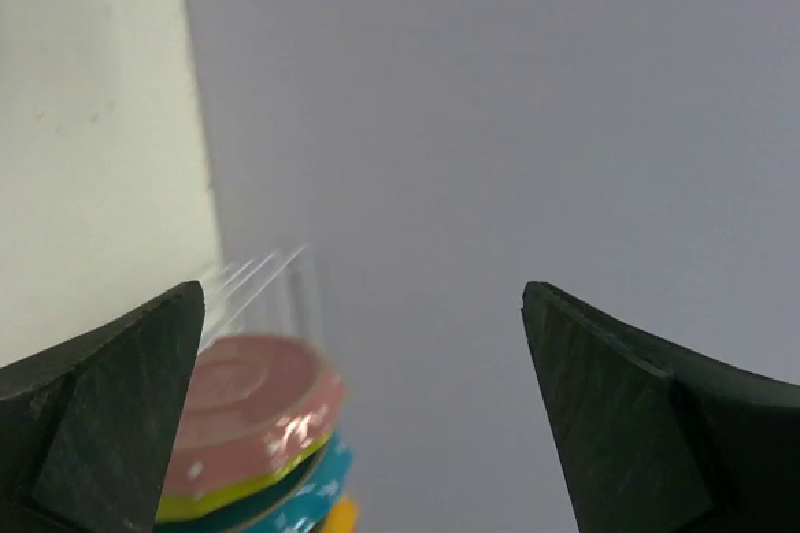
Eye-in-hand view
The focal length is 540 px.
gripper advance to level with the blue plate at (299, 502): 0.6 inches
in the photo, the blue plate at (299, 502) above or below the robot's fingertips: below
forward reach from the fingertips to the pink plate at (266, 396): 3.0 inches
